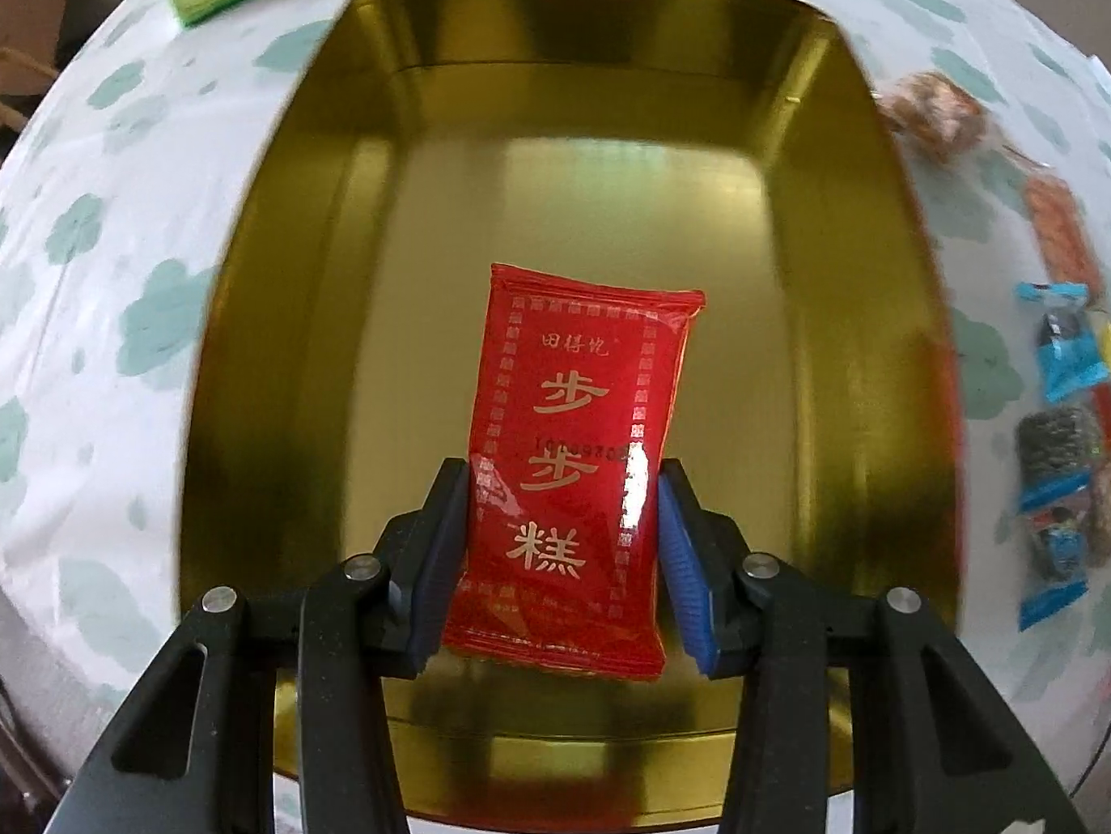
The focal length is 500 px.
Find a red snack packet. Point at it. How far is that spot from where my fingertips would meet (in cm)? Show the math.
Where the fingertips would meet: pixel (561, 474), depth ≈ 13.1 cm
Red snack packet: pixel (577, 557), depth ≈ 10.1 cm
Ahead = object depth − fingertip depth = 10.1 − 13.1 = -3.0 cm
Right of the fingertips ≈ 0.3 cm
Down from the fingertips ≈ 1.1 cm
Distance = √(ahead² + right² + down²) = √((-3.0)² + 0.3² + 1.1²) = 3.2 cm
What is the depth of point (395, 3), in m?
0.143
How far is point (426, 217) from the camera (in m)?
0.159
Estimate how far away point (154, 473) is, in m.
0.129
